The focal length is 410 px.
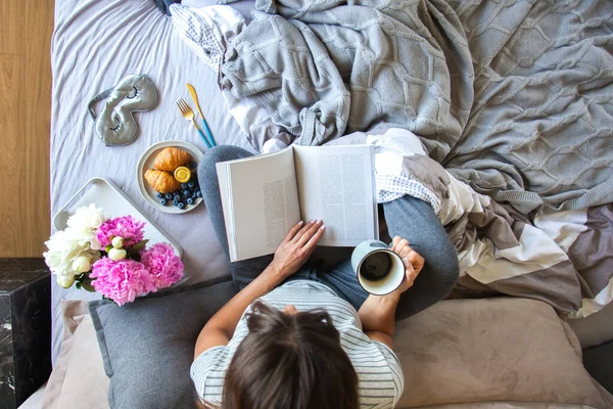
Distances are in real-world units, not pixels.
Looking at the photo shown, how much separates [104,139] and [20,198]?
0.51 metres

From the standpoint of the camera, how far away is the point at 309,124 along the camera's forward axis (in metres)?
1.04

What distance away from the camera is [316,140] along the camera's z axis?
1042 millimetres

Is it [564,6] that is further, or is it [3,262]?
[3,262]

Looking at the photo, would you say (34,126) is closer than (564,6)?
No

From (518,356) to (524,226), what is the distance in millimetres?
322

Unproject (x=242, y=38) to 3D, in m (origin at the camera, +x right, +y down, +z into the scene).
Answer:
(-0.16, -0.42, 1.04)

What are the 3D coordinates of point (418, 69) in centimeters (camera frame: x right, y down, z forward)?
(27, -33, 101)

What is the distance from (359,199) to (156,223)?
54 cm

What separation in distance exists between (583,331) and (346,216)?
79cm

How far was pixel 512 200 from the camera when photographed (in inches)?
42.5

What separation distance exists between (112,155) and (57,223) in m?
0.22

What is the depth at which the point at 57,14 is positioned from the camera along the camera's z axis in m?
1.12

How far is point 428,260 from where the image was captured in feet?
2.90

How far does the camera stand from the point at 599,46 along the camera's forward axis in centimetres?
108

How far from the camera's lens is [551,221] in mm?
1100

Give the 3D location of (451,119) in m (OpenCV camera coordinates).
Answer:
(0.37, -0.22, 1.05)

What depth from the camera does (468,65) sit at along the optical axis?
1053 mm

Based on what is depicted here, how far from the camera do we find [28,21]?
134cm

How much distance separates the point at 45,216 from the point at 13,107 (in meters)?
0.36
